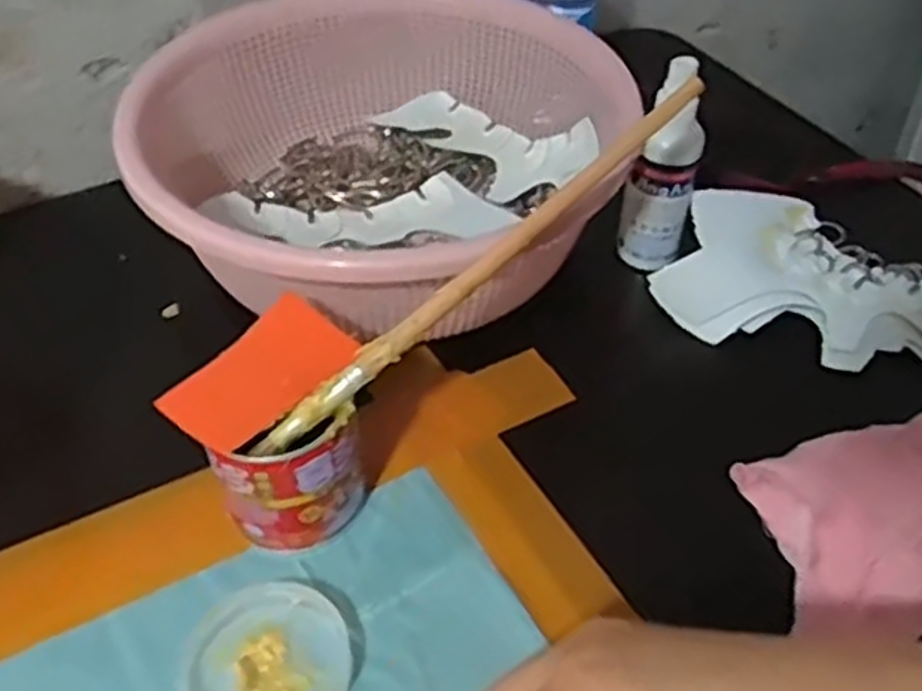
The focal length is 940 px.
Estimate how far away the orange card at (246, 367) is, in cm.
40.5
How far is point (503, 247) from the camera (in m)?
0.405
